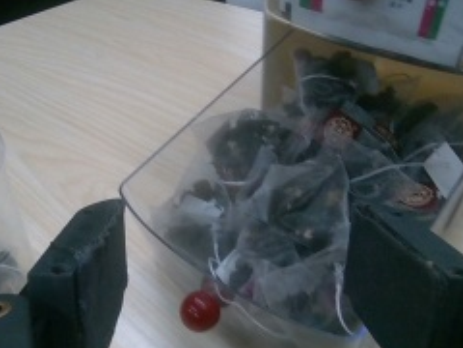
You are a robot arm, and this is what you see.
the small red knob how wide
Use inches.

0.7 inches

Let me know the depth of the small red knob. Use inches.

6.9 inches

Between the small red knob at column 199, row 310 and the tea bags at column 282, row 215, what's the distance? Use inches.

2.1 inches

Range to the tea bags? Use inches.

7.2 inches

